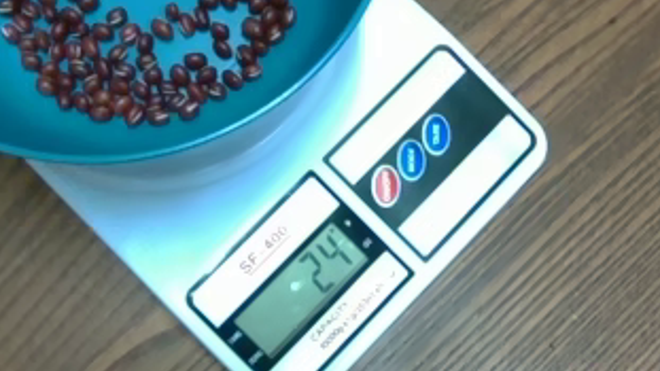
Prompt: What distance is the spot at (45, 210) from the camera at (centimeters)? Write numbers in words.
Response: twenty-seven centimetres

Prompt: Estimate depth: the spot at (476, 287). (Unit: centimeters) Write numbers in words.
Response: twenty-eight centimetres

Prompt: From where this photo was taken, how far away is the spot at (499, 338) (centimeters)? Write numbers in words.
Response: twenty-eight centimetres

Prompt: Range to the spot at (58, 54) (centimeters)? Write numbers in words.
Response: twenty-four centimetres

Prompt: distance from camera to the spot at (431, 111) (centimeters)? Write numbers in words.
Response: twenty-seven centimetres

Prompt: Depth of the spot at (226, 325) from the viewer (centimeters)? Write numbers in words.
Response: twenty-five centimetres

